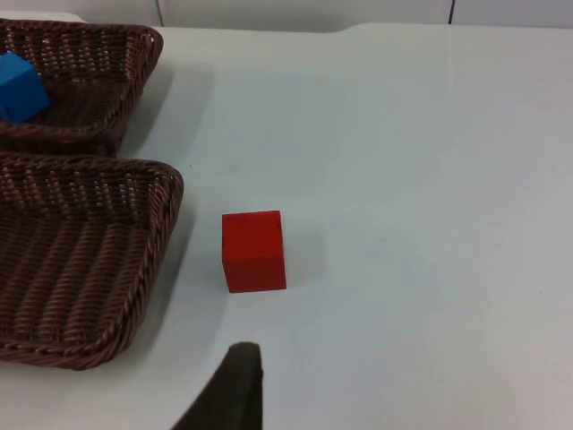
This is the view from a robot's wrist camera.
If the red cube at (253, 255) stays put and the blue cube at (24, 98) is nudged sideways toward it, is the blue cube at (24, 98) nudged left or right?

right

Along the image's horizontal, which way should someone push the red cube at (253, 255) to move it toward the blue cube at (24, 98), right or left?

left

